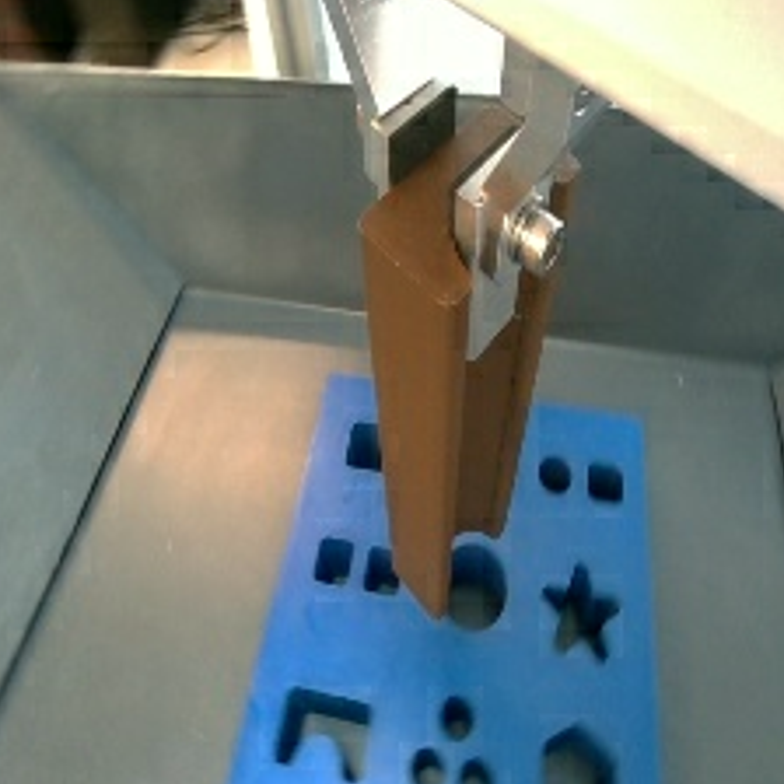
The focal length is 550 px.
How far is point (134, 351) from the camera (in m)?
0.481
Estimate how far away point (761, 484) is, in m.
0.410
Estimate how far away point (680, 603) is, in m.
0.374
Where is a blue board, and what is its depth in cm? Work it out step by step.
Location: (526, 719)
Endpoints: (271, 616), (649, 616)
Size in pixels = 649 - 271 = 378 px
Real size ≈ 22.7 cm
Depth = focal length · real size / size in pixels = 550 · 22.7 / 378 = 33.0 cm
